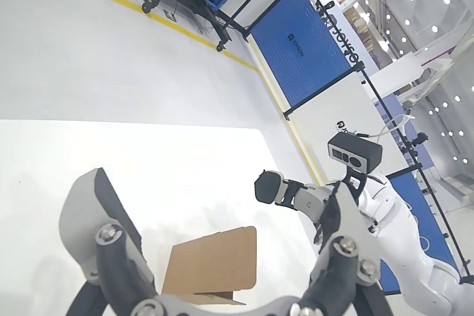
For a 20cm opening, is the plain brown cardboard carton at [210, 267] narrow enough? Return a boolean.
True

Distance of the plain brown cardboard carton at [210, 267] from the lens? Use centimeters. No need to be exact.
I'd estimate 29cm.

